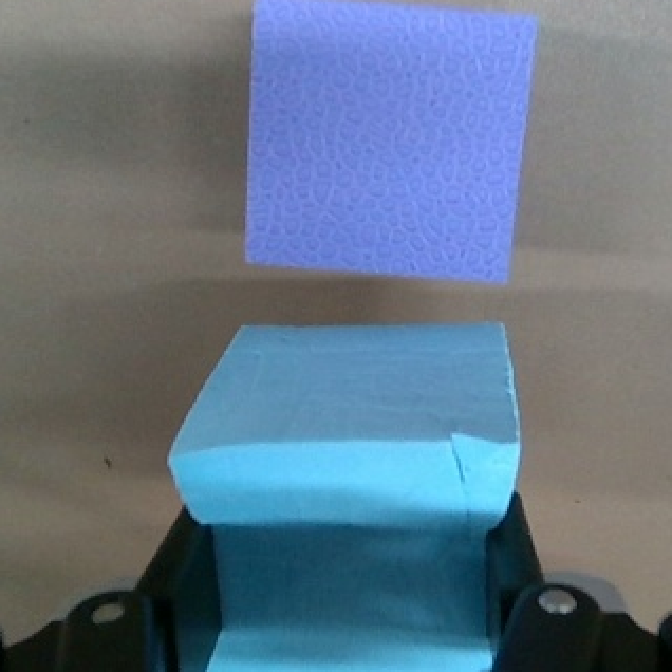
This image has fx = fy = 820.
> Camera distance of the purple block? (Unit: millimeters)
approx. 172 millimetres
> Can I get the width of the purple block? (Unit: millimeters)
approx. 58 millimetres
